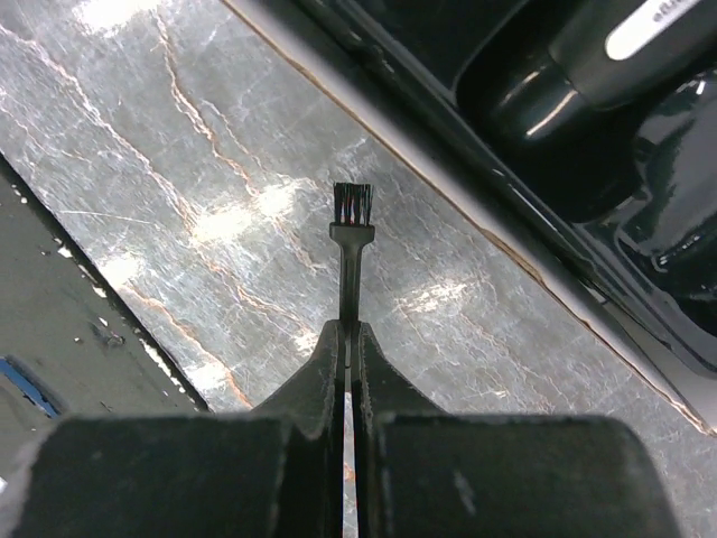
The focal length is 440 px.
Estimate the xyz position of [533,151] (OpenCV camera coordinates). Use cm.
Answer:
(3.9, -2.6, 9.6)

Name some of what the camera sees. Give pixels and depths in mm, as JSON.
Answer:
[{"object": "small black-bristled brush", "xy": [353, 240], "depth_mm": 130}]

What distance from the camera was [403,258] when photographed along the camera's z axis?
0.160 m

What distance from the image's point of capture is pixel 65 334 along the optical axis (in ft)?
0.574

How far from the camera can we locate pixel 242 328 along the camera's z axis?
17.7 centimetres

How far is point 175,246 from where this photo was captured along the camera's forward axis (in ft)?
0.517

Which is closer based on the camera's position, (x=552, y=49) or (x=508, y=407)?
(x=552, y=49)

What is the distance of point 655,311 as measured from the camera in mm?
107

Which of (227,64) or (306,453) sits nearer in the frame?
(306,453)

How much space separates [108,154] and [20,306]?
77 millimetres

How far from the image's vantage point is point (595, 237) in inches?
3.81

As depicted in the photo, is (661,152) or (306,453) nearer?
(306,453)

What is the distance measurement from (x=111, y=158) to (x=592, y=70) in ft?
0.454

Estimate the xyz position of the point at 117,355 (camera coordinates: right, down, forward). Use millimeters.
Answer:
(-100, 36, 181)

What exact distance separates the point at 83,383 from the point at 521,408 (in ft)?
0.640

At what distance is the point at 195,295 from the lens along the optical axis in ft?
0.552

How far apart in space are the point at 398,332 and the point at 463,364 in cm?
3.4

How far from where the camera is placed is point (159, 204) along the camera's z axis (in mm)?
149
